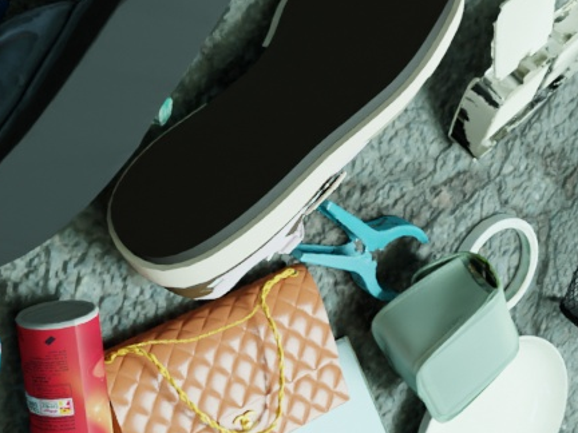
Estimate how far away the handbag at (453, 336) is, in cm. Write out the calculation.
Edges: (397, 373), (504, 288)
Physical span ≈ 10.8 cm
Span in the image = √((504 − 397)² + (373 − 288)²) = 137 px
Focal length ≈ 1230 px
Distance from the camera = focal length × physical span ÷ span in the image = 1230 × 10.8 ÷ 137 = 97.0 cm
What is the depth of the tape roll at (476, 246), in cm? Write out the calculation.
Edges: (472, 227), (527, 291)
Physical span ≈ 7.2 cm
Span in the image = √((527 − 472)² + (291 − 227)²) = 84 px
Distance from the camera = focal length × physical span ÷ span in the image = 1230 × 7.2 ÷ 84 = 105.4 cm
